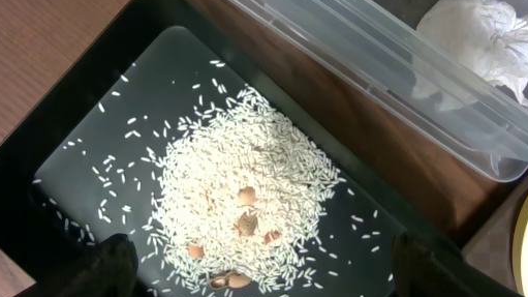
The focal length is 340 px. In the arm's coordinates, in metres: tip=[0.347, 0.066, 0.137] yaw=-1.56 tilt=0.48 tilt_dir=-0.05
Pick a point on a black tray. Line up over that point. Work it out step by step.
Black tray: pixel (160, 42)
Spot straight below the gripper: (253, 184)
Offset right in the image: about -0.067 m
Offset up in the image: about 0.100 m
Image right, in the arm's axes = (cos(yaw), sin(yaw)) = (cos(-1.56), sin(-1.56)) = (0.011, -1.000)
Image up, in the arm's axes = (-sin(yaw), cos(yaw)) = (1.000, 0.011)
Move = offset right * image right + offset up * image up = -0.067 * (0.011, -1.000) + 0.100 * (1.000, 0.011) = (0.099, 0.068) m
Goal = tip + move = (0.347, 0.066) + (0.099, 0.068) = (0.446, 0.134) m
Distance to move = sqrt(0.099^2 + 0.068^2) = 0.120 m
Lined up before moving (within 0.02 m)? 0.120 >= 0.02, so no
